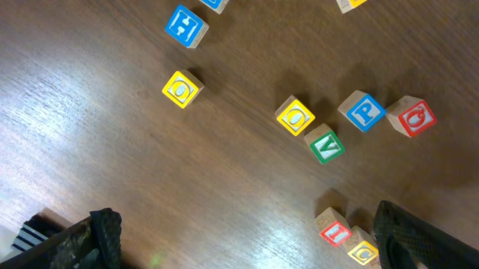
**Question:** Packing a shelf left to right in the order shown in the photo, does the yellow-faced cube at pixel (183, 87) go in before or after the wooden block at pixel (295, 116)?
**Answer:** before

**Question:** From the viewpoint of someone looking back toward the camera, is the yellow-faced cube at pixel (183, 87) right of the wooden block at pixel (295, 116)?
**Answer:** yes

